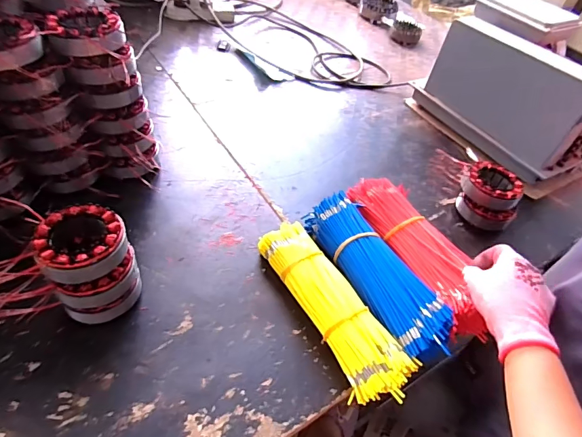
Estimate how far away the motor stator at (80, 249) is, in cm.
43.2
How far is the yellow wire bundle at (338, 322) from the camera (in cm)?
49.8
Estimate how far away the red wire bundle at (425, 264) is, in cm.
56.0
